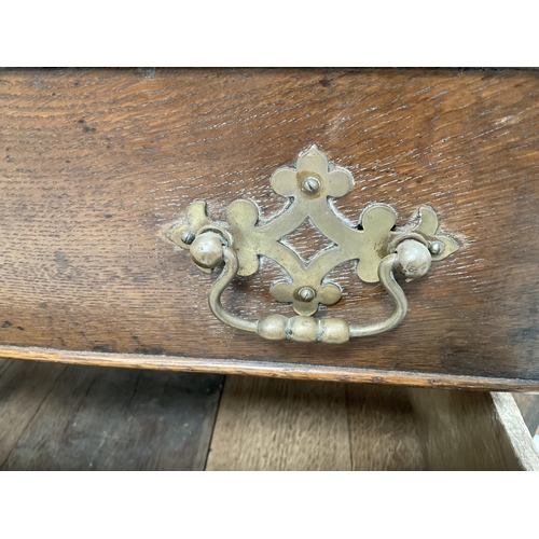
The range from the camera to the clover-shaped brass lobe @ <312, 178> is 30.5 cm.
Measured from the camera, the tarnished brass metal is 33.2 cm away.
The z-distance from the camera to point <282, 170> is 30.6 cm.
